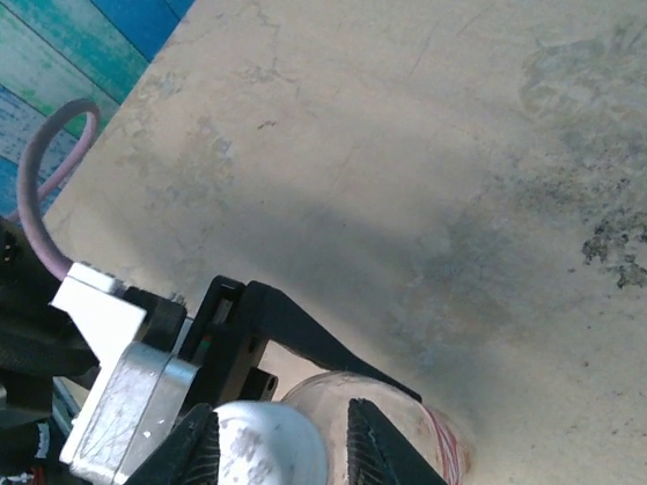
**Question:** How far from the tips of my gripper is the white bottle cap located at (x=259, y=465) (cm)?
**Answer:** 1.6cm

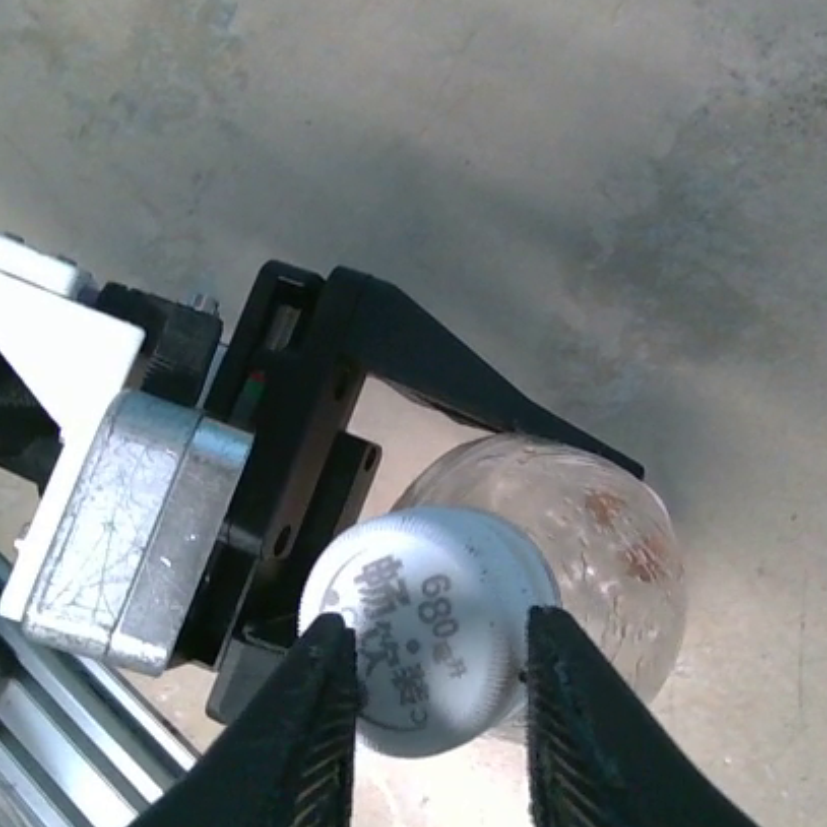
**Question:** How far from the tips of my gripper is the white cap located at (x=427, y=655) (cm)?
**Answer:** 0.4cm

